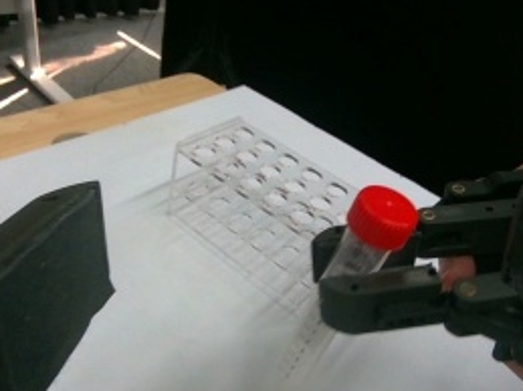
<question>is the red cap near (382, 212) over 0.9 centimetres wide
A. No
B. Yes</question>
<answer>B</answer>
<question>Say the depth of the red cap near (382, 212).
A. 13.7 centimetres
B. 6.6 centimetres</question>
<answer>A</answer>
